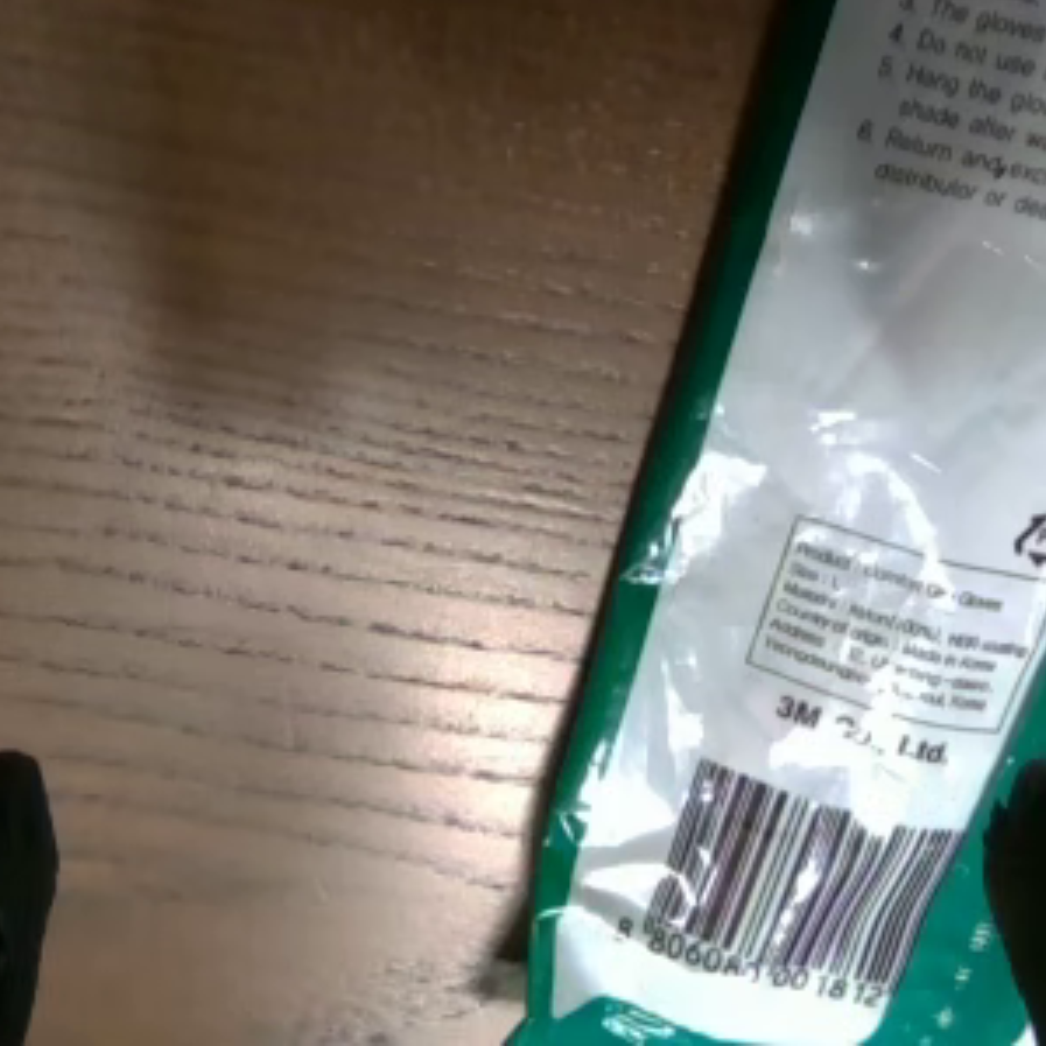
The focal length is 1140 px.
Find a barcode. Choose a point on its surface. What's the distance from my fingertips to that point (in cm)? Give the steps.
Where the fingertips would meet: at (503, 820), depth ≈ 9.5 cm
Barcode: at (799, 890), depth ≈ 15.2 cm
Ahead = object depth - fingertip depth = 15.2 - 9.5 = 5.7 cm
Right of the fingertips ≈ 3.9 cm
Down from the fingertips ≈ 3.0 cm
Straight-line distance = sqrt(ahead^2 + right^2 + down^2) = sqrt(5.7^2 + 3.9^2 + 3.0^2) = 7.5 cm
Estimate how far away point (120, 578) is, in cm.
15.1
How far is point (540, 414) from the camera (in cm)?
14.4
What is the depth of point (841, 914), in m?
0.153
